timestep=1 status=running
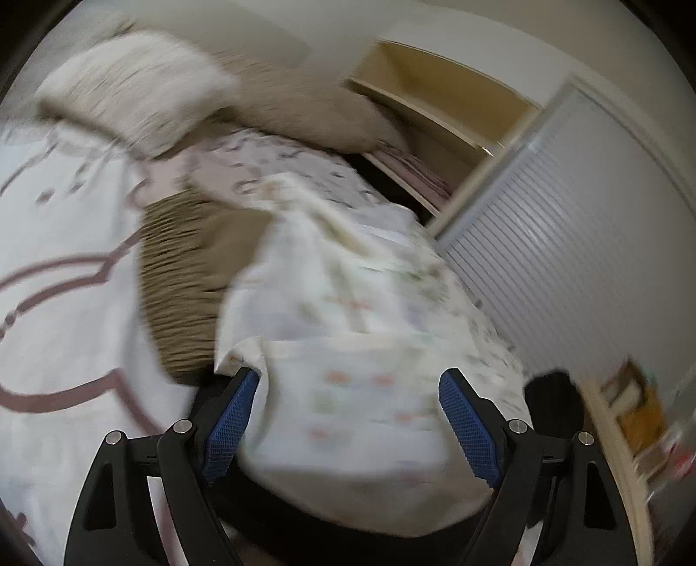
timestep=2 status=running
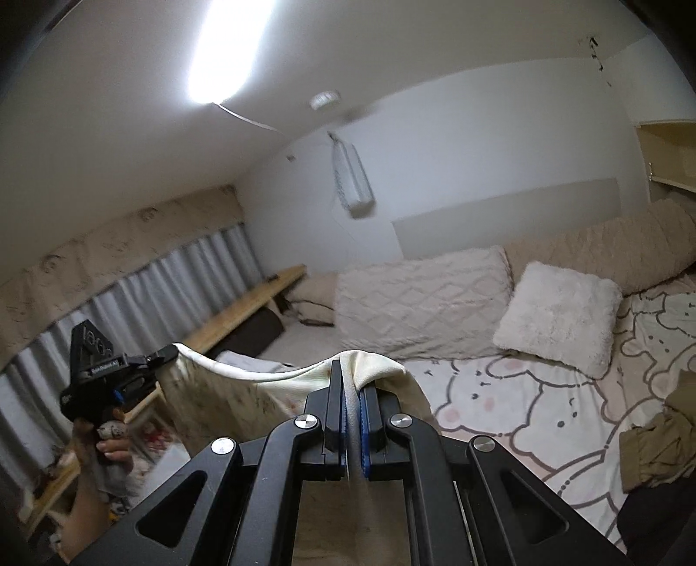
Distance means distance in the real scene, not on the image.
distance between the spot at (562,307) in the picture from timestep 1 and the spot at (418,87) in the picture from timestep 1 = 115.0 cm.
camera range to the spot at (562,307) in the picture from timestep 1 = 56.2 cm.
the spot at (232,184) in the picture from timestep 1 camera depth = 34.9 cm.
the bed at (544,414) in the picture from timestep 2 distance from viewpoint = 47.5 cm.
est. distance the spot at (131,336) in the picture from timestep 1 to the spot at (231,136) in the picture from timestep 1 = 54.9 cm.
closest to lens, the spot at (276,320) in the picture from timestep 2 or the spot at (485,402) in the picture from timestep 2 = The spot at (485,402) in the picture from timestep 2.
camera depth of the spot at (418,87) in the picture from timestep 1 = 97.5 cm.
